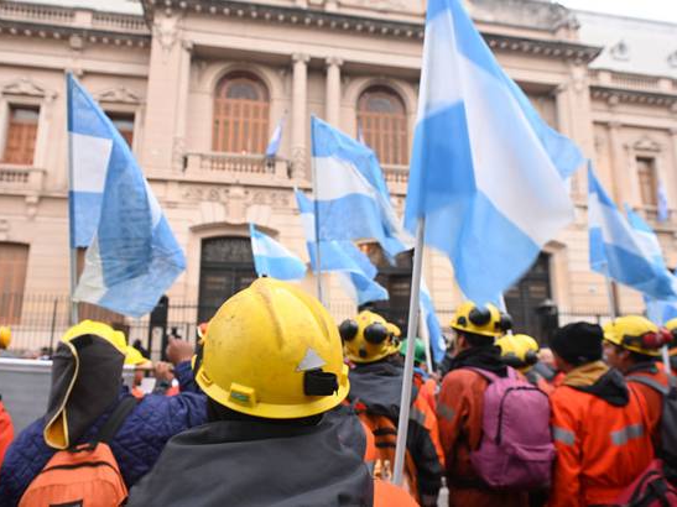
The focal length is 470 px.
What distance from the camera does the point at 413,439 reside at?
274cm

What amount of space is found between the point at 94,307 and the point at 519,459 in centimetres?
1431

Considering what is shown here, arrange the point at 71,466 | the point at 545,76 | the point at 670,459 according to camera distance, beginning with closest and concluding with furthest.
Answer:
1. the point at 71,466
2. the point at 670,459
3. the point at 545,76

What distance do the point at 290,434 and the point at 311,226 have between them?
632 centimetres

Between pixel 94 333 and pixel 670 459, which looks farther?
pixel 670 459

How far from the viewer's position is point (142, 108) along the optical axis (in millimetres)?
16881

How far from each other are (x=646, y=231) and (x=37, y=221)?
16.6 meters

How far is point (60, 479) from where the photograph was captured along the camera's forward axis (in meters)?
1.65

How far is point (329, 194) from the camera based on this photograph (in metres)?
5.50

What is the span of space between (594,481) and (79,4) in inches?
994

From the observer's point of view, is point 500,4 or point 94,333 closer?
point 94,333

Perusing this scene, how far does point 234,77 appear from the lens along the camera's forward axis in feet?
55.4

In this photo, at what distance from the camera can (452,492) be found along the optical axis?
10.2 feet

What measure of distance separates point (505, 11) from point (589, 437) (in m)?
20.0

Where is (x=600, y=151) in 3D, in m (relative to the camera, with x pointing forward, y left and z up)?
(20.84, -11.58, 4.51)

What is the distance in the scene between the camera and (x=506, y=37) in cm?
1755

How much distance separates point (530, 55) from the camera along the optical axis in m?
18.1

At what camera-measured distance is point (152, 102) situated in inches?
587

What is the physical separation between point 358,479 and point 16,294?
16801 mm

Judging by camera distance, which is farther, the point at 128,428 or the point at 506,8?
the point at 506,8

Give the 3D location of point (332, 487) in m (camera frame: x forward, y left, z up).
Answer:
(1.08, 0.01, -0.54)

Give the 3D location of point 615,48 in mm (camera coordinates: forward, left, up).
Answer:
(26376, -15477, 11441)

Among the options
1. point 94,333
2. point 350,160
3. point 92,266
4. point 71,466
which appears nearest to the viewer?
point 71,466
